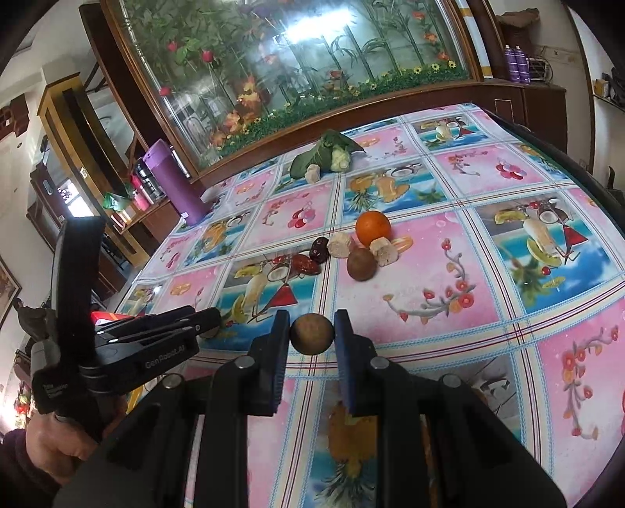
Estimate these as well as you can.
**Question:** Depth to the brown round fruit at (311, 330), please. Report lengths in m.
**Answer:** Approximately 0.113 meters.

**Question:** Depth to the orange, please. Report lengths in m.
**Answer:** Approximately 0.201 meters.

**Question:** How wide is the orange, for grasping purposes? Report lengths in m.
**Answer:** Approximately 0.032 meters.

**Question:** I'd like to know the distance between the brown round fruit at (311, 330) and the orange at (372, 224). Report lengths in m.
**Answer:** Approximately 0.121 meters.

